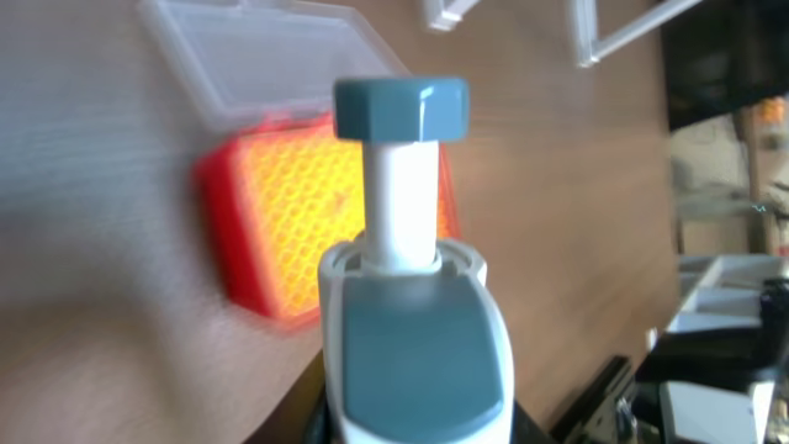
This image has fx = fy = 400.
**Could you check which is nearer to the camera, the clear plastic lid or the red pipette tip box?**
The red pipette tip box is the nearer one.

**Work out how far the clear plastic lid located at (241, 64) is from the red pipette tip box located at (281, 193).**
95 mm

